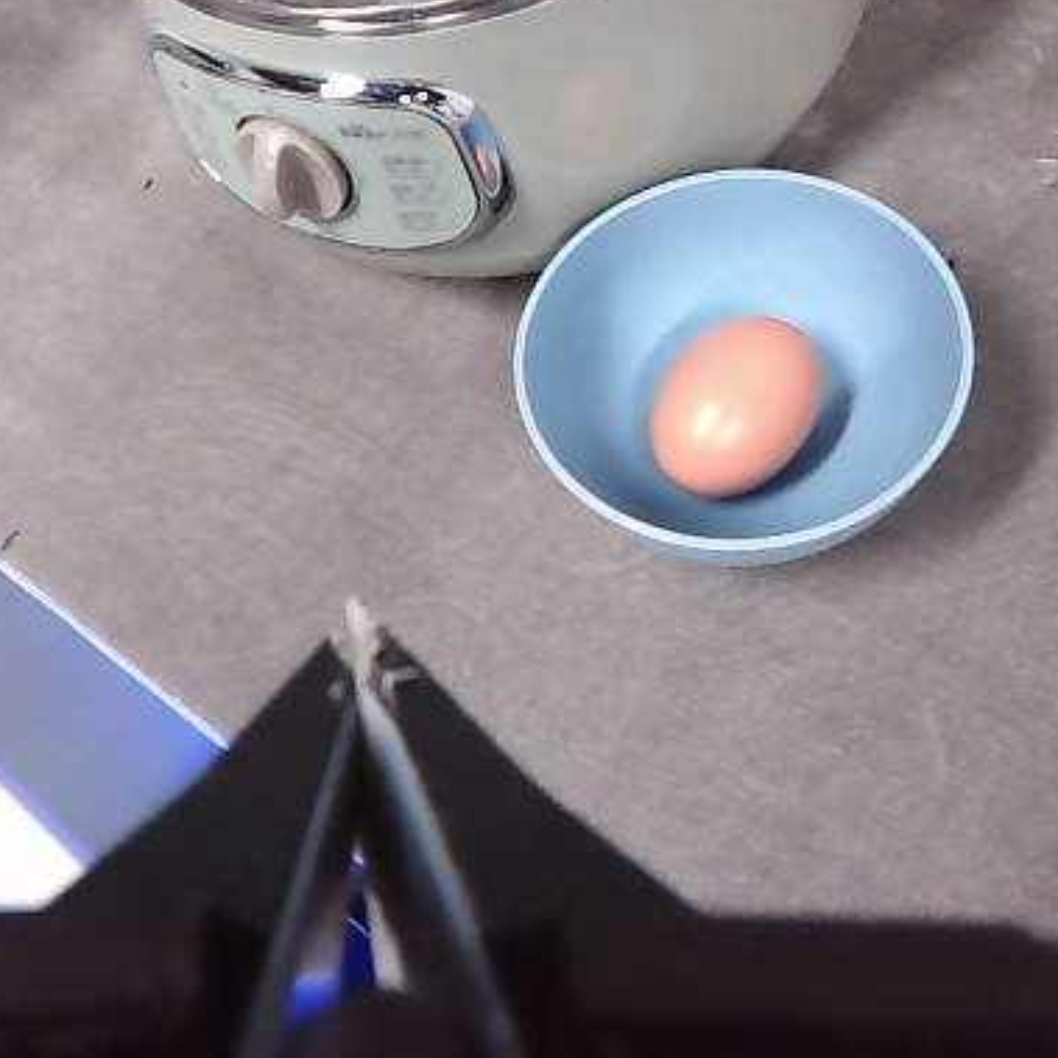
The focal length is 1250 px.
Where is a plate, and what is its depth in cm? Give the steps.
Pixel: (900, 288)
Edges: (548, 264), (940, 460)
Apparent span = sqrt((940 - 548)^2 + (460 - 264)^2) = 438 px
Actual span ≈ 12.2 cm
Distance = focal length * actual span / apparent span = 1250 * 12.2 / 438 = 34.8 cm
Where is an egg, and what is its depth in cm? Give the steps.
Pixel: (741, 406)
Edges: (667, 478), (808, 337)
Apparent span = sqrt((808 - 667)^2 + (478 - 337)^2) = 199 px
Actual span ≈ 5.7 cm
Distance = focal length * actual span / apparent span = 1250 * 5.7 / 199 = 35.8 cm
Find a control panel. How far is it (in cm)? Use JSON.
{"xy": [341, 171], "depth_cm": 37.8}
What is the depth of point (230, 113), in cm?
38.5
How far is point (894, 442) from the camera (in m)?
0.348
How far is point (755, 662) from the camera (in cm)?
36.2
